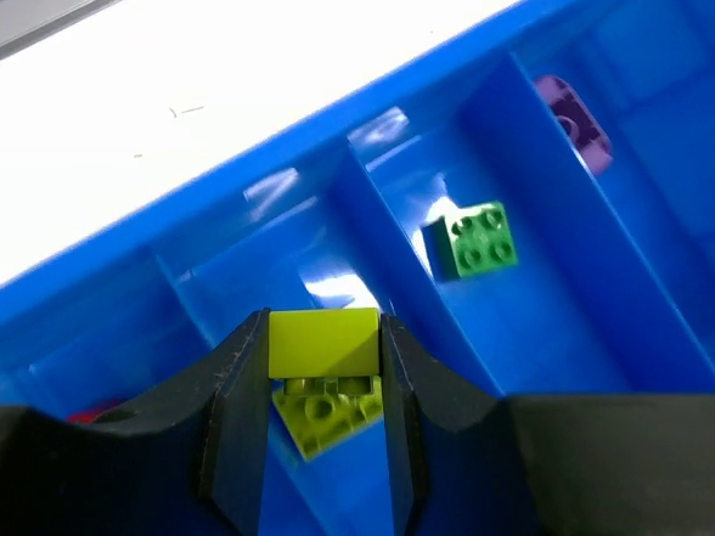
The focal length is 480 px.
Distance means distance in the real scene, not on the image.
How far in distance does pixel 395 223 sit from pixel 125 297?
116 mm

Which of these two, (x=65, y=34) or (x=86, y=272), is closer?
(x=86, y=272)

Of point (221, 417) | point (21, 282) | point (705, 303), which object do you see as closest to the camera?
point (221, 417)

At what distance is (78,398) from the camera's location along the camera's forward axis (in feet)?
0.687

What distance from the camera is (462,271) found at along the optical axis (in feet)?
0.737

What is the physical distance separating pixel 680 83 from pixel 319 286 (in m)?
0.199

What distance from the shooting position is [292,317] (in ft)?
0.441

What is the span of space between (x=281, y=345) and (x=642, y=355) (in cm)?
18.8

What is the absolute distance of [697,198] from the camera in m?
0.254

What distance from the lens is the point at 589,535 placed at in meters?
0.029

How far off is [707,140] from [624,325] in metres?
0.099

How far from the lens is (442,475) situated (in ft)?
0.166

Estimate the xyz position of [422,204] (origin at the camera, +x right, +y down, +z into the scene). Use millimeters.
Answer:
(33, -32, 245)

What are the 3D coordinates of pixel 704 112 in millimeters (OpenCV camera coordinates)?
(165, -74, 226)

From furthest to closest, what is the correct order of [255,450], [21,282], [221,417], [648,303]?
[648,303] > [21,282] > [255,450] > [221,417]

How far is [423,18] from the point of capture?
10.36 inches

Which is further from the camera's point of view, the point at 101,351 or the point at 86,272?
the point at 101,351

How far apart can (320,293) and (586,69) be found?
19.4 centimetres

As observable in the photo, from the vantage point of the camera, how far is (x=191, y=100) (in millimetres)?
238

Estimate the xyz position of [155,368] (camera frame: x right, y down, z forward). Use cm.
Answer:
(-9.3, 4.6, 21.7)

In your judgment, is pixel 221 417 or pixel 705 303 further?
pixel 705 303

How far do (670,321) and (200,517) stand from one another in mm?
206

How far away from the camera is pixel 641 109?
0.832 feet
